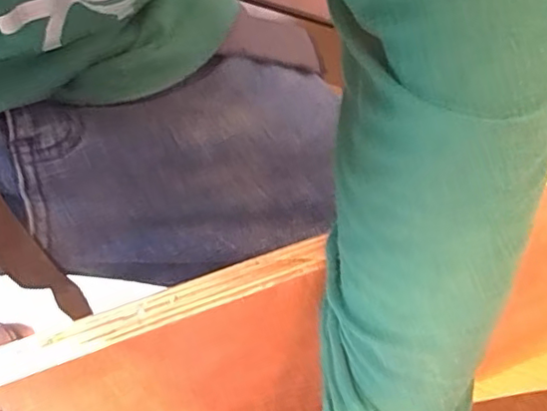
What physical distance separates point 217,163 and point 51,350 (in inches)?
5.83

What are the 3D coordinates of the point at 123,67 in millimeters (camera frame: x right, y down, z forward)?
(-85, -78, 355)

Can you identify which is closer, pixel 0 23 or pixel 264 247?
pixel 0 23

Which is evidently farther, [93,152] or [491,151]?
[93,152]

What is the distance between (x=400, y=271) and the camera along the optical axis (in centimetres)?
23.6

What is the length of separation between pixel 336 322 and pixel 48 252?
0.167 metres

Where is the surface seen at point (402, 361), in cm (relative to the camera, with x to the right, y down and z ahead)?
(5.8, 7.0, 25.8)

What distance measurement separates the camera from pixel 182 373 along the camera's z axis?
33.5 cm

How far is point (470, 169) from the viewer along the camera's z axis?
20.3cm

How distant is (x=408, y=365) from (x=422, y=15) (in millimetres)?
149

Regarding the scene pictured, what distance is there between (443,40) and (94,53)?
0.214 m

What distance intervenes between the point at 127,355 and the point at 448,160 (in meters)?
0.186

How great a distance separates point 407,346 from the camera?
254 mm

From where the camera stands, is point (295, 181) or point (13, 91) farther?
point (295, 181)

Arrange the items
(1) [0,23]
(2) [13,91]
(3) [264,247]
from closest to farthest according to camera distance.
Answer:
(1) [0,23] < (2) [13,91] < (3) [264,247]

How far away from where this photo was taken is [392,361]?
261 mm

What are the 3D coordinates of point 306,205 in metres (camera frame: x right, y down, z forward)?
(0.024, 0.000, 0.411)

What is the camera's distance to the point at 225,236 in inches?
15.24

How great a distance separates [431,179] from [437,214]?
0.015 m

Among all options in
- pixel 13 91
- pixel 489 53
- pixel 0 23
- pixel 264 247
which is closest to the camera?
pixel 489 53

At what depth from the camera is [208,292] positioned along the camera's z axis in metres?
0.295

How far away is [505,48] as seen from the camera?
0.184 meters

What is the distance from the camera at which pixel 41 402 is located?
0.300 meters
